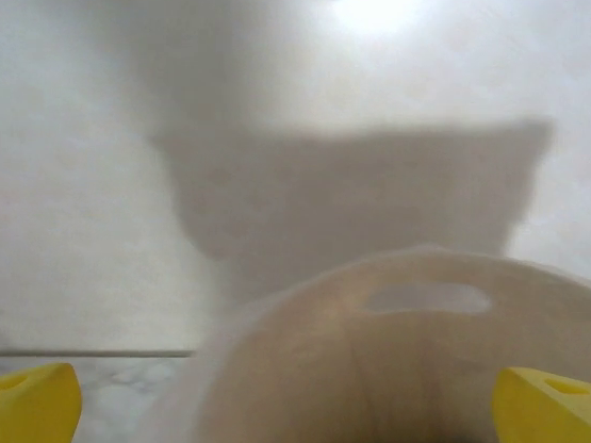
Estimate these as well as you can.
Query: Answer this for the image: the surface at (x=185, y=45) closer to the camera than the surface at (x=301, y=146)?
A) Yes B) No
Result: A) Yes
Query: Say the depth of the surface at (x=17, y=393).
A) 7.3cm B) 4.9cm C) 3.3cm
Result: A) 7.3cm
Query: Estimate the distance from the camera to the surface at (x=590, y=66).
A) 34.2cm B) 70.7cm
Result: A) 34.2cm
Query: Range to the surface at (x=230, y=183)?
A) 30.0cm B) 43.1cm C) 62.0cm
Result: B) 43.1cm
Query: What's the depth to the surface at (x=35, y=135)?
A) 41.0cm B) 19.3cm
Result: A) 41.0cm
